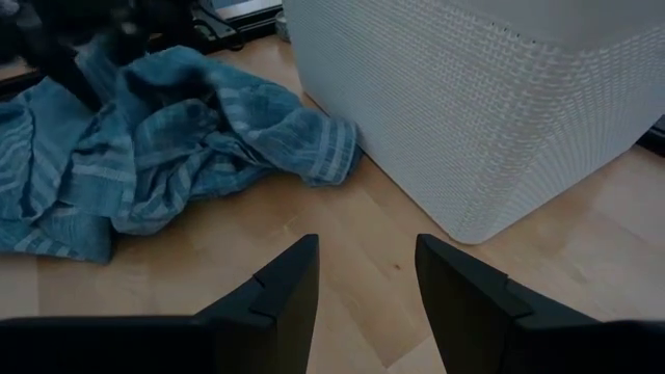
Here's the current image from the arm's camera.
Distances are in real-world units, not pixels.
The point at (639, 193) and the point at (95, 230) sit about 20.8in from each other.
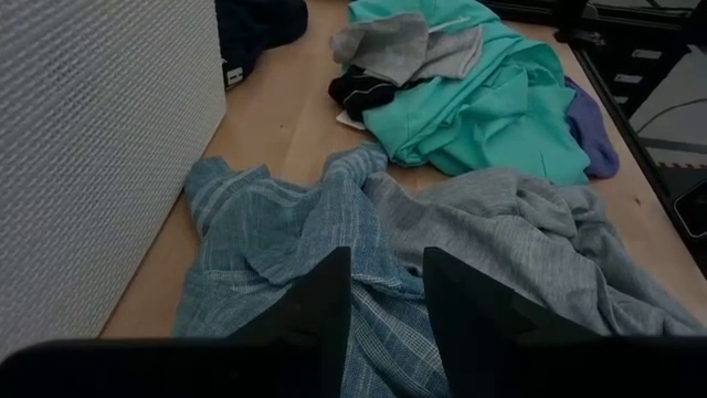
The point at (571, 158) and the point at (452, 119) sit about 4.9in from each other.
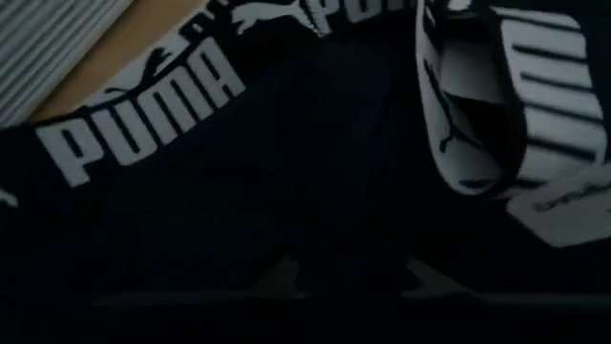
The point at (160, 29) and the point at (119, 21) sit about 0.7in from each other.
